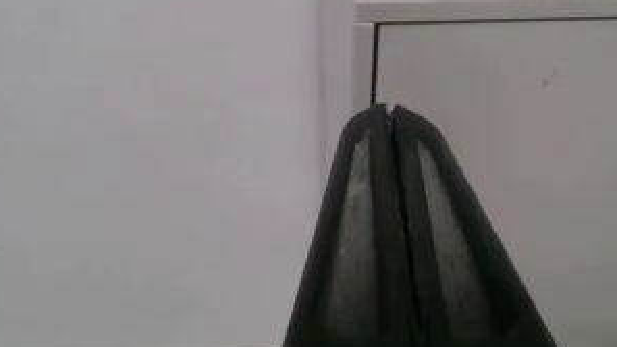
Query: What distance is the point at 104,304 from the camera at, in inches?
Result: 30.8
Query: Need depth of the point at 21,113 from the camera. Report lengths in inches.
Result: 24.2
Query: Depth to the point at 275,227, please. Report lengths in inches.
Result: 28.2
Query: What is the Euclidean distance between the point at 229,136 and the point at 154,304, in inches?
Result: 10.2
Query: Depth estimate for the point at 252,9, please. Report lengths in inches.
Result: 22.1
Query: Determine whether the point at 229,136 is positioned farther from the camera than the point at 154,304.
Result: No.
